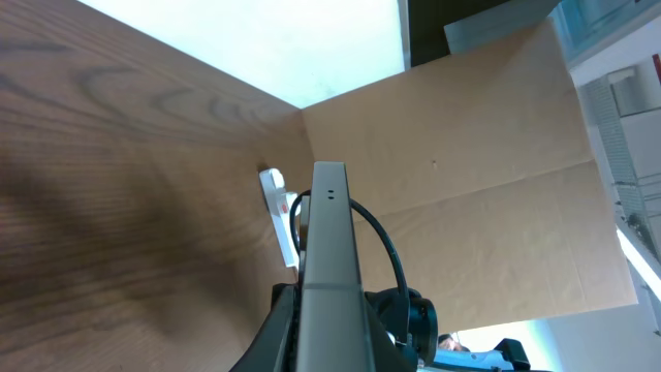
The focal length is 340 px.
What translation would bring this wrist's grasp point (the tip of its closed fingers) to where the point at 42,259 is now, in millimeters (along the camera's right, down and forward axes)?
(-237, 26, 176)

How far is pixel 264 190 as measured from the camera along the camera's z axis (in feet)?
2.272

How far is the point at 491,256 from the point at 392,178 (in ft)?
1.201

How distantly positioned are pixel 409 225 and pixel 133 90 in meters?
0.813

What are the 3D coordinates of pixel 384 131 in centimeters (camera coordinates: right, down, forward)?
(15.8, -16.8, 103.7)

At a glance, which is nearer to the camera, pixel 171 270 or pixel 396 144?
pixel 171 270

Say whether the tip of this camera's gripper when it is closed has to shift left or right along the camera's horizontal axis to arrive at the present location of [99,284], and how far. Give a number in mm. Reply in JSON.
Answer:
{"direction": "left", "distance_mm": 218}

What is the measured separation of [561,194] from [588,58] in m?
1.914

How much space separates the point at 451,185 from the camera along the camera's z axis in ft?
3.259

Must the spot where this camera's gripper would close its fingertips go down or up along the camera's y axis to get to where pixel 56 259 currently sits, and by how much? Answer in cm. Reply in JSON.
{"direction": "down", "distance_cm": 2.9}

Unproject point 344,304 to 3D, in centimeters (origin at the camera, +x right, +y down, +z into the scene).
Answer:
(0.3, 2.7, 7.8)

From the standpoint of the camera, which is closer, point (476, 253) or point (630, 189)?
point (476, 253)

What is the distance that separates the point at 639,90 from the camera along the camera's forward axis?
285.4 centimetres

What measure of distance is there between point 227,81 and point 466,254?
80.1cm

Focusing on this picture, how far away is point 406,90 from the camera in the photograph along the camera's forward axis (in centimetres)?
101.4

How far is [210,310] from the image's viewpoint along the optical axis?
443 millimetres

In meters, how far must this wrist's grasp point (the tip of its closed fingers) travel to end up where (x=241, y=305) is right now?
0.463

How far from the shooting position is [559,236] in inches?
36.75

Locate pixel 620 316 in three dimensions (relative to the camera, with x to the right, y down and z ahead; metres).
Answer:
(2.766, 1.257, 3.203)

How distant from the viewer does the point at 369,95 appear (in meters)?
1.050

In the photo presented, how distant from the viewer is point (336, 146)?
108.2 cm

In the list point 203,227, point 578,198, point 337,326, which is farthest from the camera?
point 578,198

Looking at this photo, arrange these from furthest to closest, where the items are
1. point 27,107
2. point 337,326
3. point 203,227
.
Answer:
point 203,227, point 27,107, point 337,326

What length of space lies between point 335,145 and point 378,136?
0.142 m

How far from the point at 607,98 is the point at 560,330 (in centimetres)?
226.0

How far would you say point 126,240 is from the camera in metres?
0.351

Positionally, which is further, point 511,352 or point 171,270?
point 171,270
